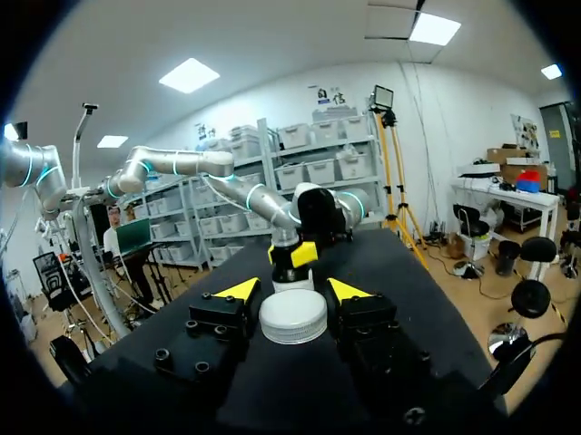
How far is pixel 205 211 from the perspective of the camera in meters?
2.40

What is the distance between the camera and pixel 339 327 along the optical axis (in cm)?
7.8

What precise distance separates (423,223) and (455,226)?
1.894 ft

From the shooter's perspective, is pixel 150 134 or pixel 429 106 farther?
pixel 150 134

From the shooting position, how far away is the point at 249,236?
2.29 meters

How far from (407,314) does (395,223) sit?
1.72m

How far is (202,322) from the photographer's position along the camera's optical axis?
0.07 metres

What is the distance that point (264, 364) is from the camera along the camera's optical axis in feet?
0.80

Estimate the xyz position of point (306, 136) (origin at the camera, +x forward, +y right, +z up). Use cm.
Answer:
(185.4, 11.2, 82.4)

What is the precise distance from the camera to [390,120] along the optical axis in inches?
63.33

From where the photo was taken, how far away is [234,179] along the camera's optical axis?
0.65 metres

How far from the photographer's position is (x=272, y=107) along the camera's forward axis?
2294 mm

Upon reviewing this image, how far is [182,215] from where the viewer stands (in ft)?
8.39

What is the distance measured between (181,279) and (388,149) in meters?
3.15

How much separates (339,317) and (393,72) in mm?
2940

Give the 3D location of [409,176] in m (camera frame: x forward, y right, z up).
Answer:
(2.047, 1.427, 0.499)

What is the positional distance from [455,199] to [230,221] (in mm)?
2955

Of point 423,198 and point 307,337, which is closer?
point 307,337

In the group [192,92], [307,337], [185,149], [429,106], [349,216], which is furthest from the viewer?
[185,149]

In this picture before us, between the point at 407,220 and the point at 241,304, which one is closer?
the point at 241,304

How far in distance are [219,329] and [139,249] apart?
5.360 ft

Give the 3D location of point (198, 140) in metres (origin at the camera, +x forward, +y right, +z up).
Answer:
(2.629, -1.566, 1.231)

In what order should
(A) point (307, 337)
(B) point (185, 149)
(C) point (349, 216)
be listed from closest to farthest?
(A) point (307, 337), (C) point (349, 216), (B) point (185, 149)
